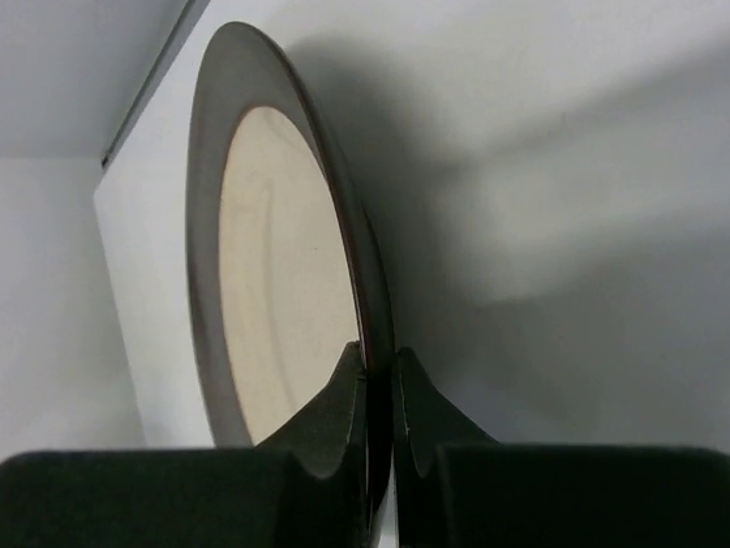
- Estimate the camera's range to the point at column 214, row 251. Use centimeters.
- Roughly 29.0 cm from the viewpoint.
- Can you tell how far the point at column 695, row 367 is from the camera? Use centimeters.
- 11.3 cm, roughly.
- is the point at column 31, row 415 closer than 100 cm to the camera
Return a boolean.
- True
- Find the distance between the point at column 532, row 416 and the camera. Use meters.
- I'd estimate 0.153 m.
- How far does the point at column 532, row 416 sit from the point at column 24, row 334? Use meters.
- About 0.675 m apart.
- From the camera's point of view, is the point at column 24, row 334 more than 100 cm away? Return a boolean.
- False
